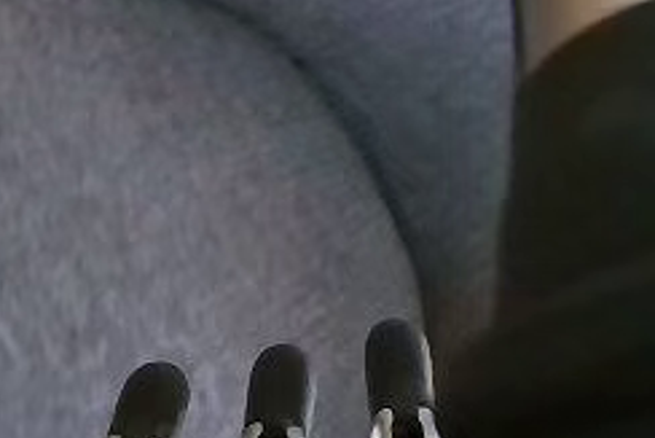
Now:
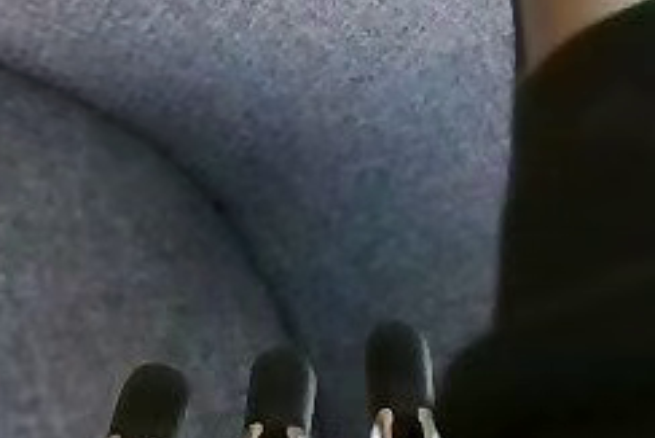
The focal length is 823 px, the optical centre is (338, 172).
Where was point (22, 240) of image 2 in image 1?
[183, 141]
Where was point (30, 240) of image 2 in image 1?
[188, 139]
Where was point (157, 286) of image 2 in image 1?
[278, 154]
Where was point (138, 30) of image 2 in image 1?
out of view
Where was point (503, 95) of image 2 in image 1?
out of view
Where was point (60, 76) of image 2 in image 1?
out of view
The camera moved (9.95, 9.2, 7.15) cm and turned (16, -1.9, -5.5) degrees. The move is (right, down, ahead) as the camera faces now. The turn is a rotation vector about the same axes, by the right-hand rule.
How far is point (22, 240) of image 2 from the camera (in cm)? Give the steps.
Match in image 1: (183, 141)
Lens distortion: small
Corrected for the turn = (183, 141) rotated by (-16, 1.9, 5.5) degrees = (200, 360)
Disparity in x = 200 - 22 = 178 px
Pixels from centre = 200 - 338 = -138 px
Depth = (focal length · move right - pixels from centre · move ahead) / disparity = (823 · 9.95 - (-138) · 7.15) / 178 = (8188.85 - (-986.7)) / 178 = 9175.55 / 178 = 51.5 cm
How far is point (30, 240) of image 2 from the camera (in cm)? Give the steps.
Match in image 1: (188, 139)
Lens distortion: small
Corrected for the turn = (188, 139) rotated by (-16, 1.9, 5.5) degrees = (205, 358)
Disparity in x = 205 - 30 = 175 px
Pixels from centre = 205 - 338 = -133 px
Depth = (focal length · move right - pixels from centre · move ahead) / disparity = (823 · 9.95 - (-133) · 7.15) / 175 = (8188.85 - (-950.95)) / 175 = 9139.8 / 175 = 52.2 cm
